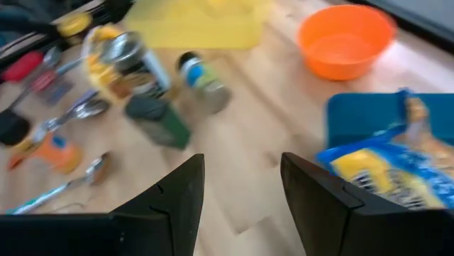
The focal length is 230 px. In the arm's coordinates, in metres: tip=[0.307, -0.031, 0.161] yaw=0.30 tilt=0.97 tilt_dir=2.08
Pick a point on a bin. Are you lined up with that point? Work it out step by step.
Bin: pixel (355, 113)
Going straight down, the gripper lands at: (282, 230)
Error right in the picture: about 0.092 m
Error up in the picture: about 0.100 m
Picture right, in the arm's axes = (cos(yaw), sin(yaw)) = (cos(0.30), sin(0.30)) = (0.955, 0.296)
Picture up, in the arm's axes = (-sin(yaw), cos(yaw)) = (-0.296, 0.955)
Move = error right * picture right + error up * picture up = 0.092 * (0.955, 0.296) + 0.100 * (-0.296, 0.955) = (0.058, 0.123) m
Target = tip + move = (0.307, -0.031) + (0.058, 0.123) = (0.365, 0.092) m
Distance to move = sqrt(0.058^2 + 0.123^2) = 0.136 m
Lined up (within 0.02 m)? 0.136 >= 0.02, so no
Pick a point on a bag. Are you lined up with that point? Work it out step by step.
Bag: pixel (383, 171)
Going straight down, the gripper lands at: (282, 230)
Error right in the picture: about 0.089 m
Error up in the picture: about 0.028 m
Picture right, in the arm's axes = (cos(yaw), sin(yaw)) = (cos(0.30), sin(0.30)) = (0.955, 0.296)
Picture up, in the arm's axes = (-sin(yaw), cos(yaw)) = (-0.296, 0.955)
Move = error right * picture right + error up * picture up = 0.089 * (0.955, 0.296) + 0.028 * (-0.296, 0.955) = (0.077, 0.053) m
Target = tip + move = (0.307, -0.031) + (0.077, 0.053) = (0.384, 0.022) m
Distance to move = sqrt(0.077^2 + 0.053^2) = 0.093 m
Lined up (within 0.02 m)? 0.093 >= 0.02, so no
